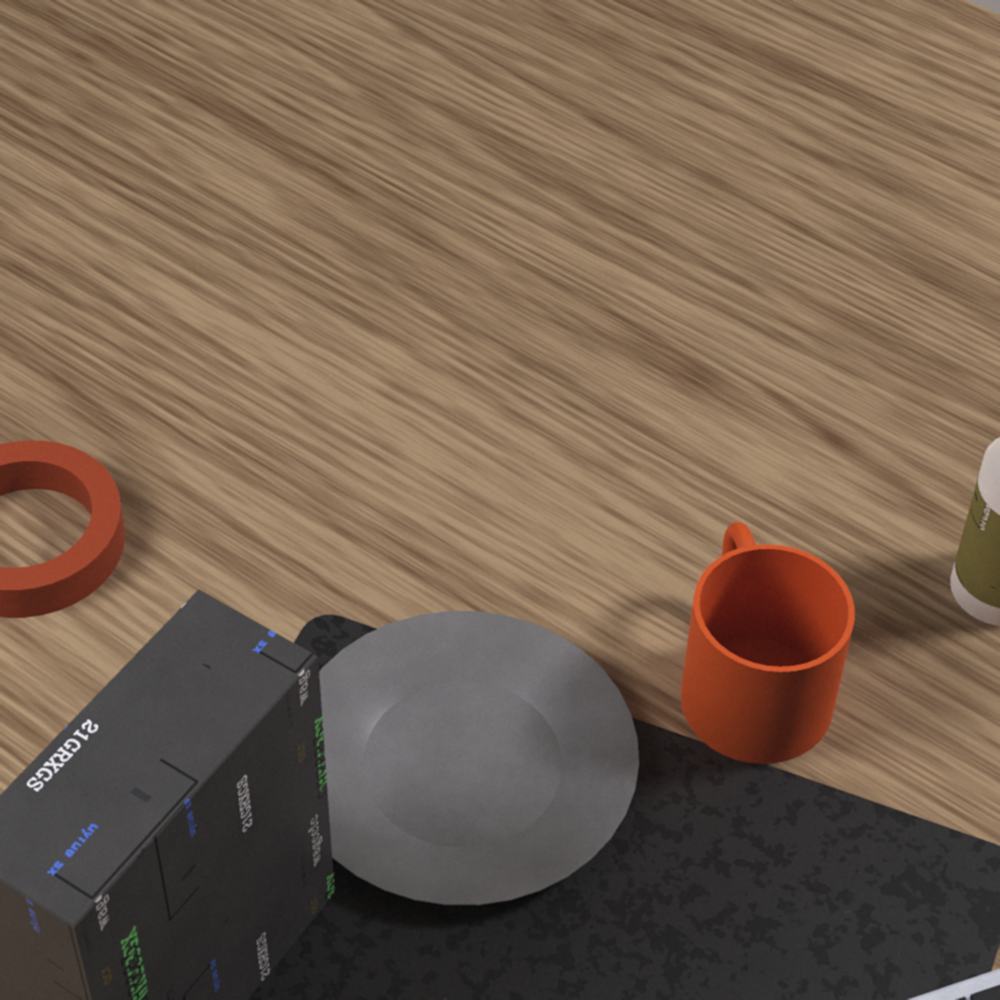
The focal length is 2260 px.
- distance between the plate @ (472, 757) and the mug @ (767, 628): 0.17 m
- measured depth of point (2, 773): 1.15 m
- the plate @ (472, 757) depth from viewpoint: 1.15 m
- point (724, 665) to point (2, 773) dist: 0.37 m
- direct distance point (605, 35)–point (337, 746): 0.61 m
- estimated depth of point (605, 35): 1.55 m
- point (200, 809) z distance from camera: 0.92 m
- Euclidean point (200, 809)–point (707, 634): 0.30 m
